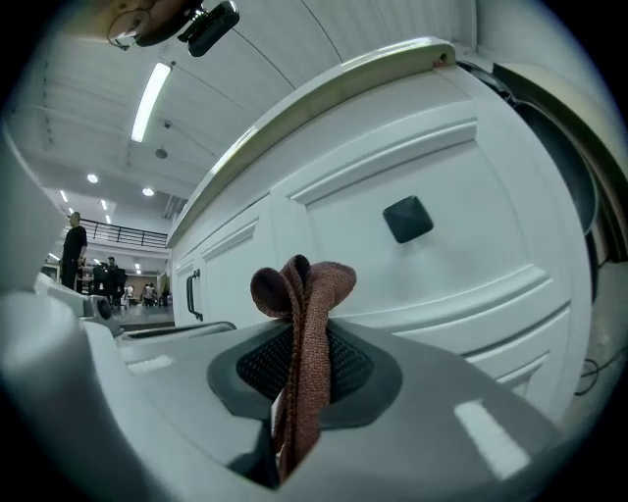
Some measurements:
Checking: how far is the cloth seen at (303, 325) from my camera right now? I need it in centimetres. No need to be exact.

9 cm

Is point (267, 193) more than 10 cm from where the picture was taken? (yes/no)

yes

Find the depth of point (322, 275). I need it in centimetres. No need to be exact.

10 cm

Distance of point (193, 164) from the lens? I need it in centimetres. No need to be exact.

209 cm

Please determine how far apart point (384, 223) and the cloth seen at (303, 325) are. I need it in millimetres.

106 mm

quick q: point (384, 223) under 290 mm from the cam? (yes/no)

yes

